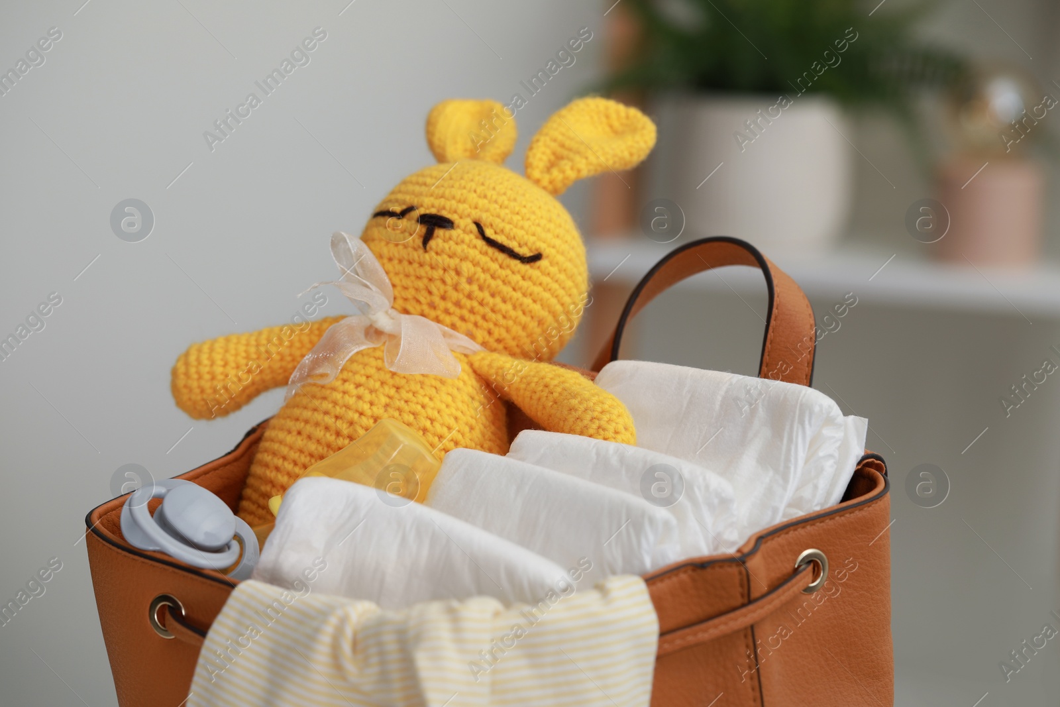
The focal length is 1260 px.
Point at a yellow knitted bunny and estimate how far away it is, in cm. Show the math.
Location: (456, 284)
Edge pixels: (240, 505), (651, 123)
Size in the image = √((651 − 240)² + (505 − 123)²) = 561 px
Actual size ≈ 21.3 cm
Distance from the camera = focal length × actual size / size in the image = 1260 × 21.3 / 561 = 47.8 cm
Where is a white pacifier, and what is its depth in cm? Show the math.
Location: (190, 527)
Edge pixels: (125, 501), (260, 556)
Size in the image = √((260 − 125)² + (556 − 501)²) = 146 px
Actual size ≈ 4.8 cm
Distance from the camera = focal length × actual size / size in the image = 1260 × 4.8 / 146 = 41.4 cm
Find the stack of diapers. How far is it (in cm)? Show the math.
Location: (397, 550)
Edge pixels: (273, 531), (575, 582)
Size in the image = √((575 − 273)² + (582 − 531)²) = 306 px
Actual size ≈ 9.6 cm
Distance from the camera = focal length × actual size / size in the image = 1260 × 9.6 / 306 = 39.5 cm
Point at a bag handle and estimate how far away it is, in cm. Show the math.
Location: (779, 316)
Edge pixels: (644, 277), (815, 333)
Size in the image = √((815 − 644)² + (333 − 277)²) = 180 px
Actual size ≈ 7.0 cm
Distance from the camera = focal length × actual size / size in the image = 1260 × 7.0 / 180 = 49.0 cm
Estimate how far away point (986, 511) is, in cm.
84.0
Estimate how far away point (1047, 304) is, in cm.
72.7
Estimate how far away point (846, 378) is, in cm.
87.7
